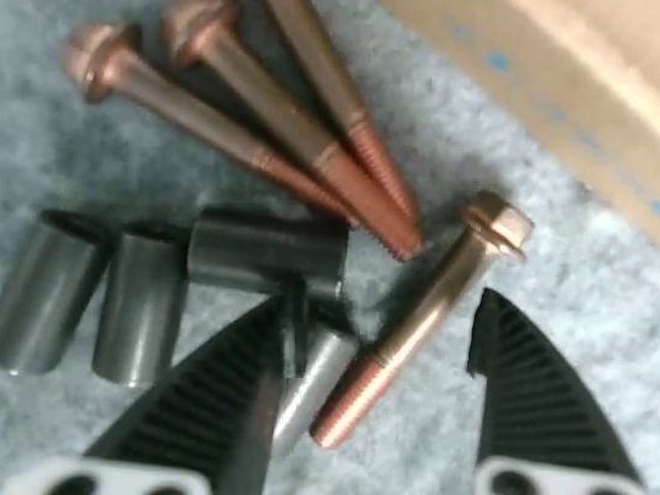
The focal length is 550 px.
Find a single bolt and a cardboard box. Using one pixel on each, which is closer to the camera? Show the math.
Single bolt: pixel (433, 313), depth ≈ 12.8 cm
Cardboard box: pixel (531, 56), depth ≈ 9.1 cm
Compare the depths: 9.1 < 12.8
Closer: cardboard box
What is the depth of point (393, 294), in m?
0.136
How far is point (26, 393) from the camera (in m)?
0.136
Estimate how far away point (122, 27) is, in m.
0.117
